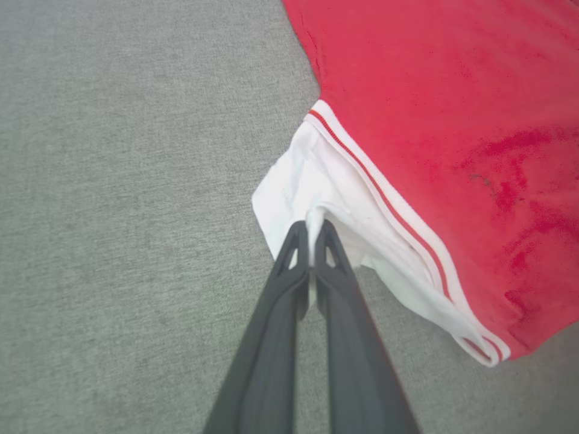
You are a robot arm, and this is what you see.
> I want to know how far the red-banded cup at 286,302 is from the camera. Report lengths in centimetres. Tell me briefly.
I don't see the red-banded cup anywhere in the frame.
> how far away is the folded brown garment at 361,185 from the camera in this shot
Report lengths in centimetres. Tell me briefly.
I don't see the folded brown garment anywhere in the frame.
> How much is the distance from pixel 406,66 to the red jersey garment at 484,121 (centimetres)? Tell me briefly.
Best guess: 6.8 centimeters.
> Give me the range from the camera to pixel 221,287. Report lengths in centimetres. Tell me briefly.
Pixel 221,287 sits about 15.2 centimeters away.
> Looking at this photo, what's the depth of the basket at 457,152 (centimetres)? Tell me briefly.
I'd need a view that shows the basket, and this one doesn't.
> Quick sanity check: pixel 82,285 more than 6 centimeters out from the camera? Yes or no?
Yes.
